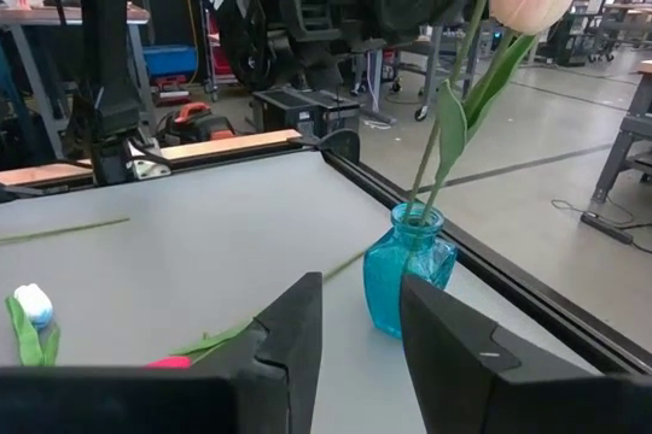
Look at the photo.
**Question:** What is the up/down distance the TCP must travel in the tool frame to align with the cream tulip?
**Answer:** Up: 7.9 centimeters.

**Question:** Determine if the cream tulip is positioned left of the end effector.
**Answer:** Nope.

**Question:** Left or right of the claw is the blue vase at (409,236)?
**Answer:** Right.

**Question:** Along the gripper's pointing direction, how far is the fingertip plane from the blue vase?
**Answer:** Roughly 20.8 centimeters.

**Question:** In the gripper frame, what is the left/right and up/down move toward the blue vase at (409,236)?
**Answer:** Right: 5.9 centimeters, then down: 7.5 centimeters.

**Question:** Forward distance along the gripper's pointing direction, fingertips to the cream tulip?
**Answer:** Roughly 9.1 centimeters.

